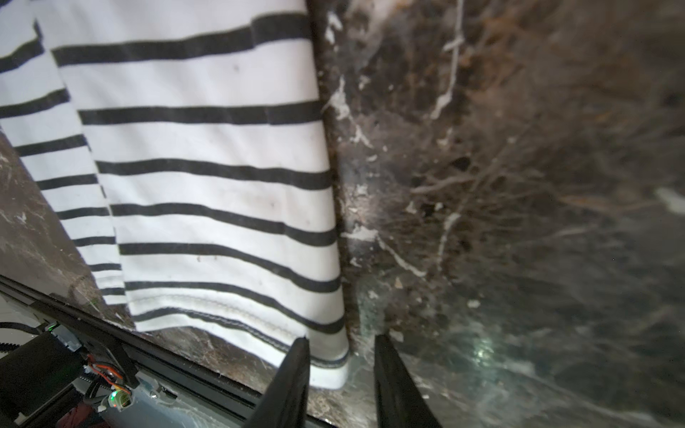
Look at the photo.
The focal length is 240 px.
vertical fingertip jog to the striped cloth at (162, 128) in wrist frame: 75 millimeters up
sideways offset of the striped cloth from fingertips: 63 millimeters left
depth of the striped cloth: 83 millimeters
